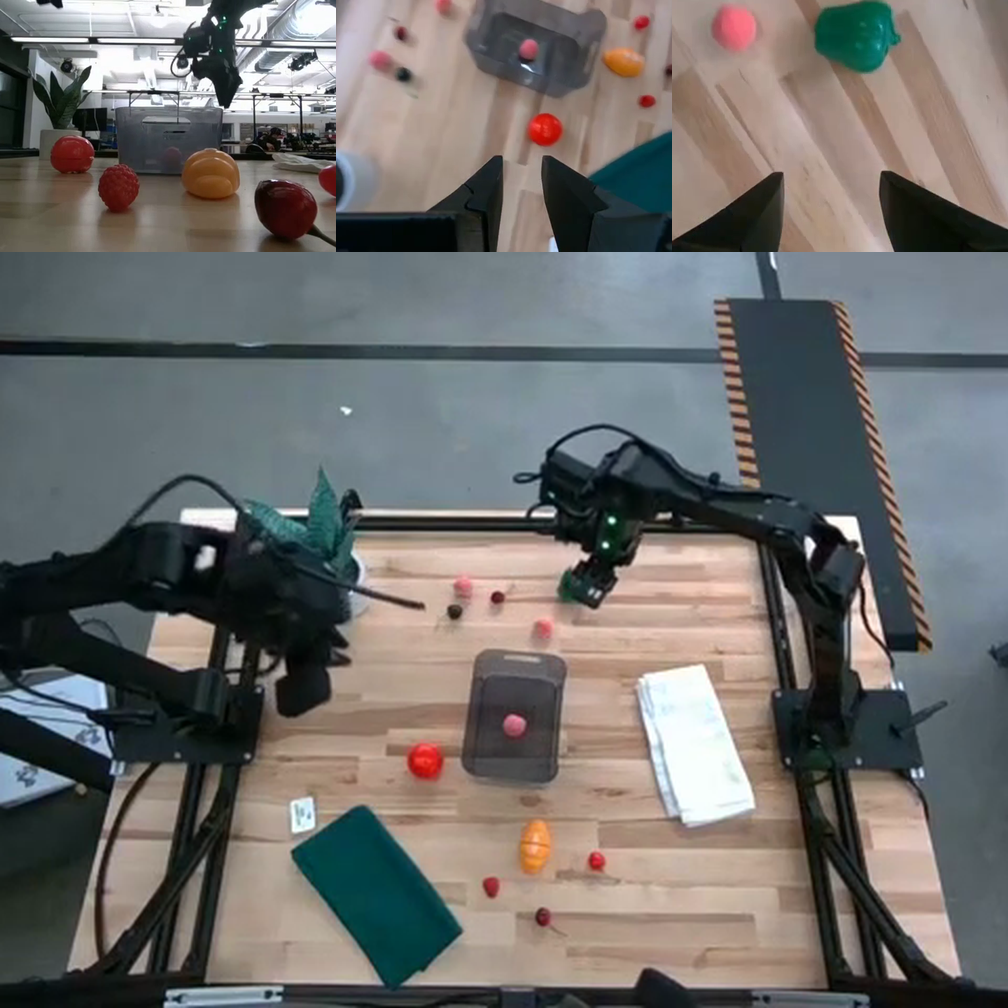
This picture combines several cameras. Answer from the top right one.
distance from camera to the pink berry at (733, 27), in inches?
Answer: 7.8
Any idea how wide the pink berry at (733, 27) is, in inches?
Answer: 1.3
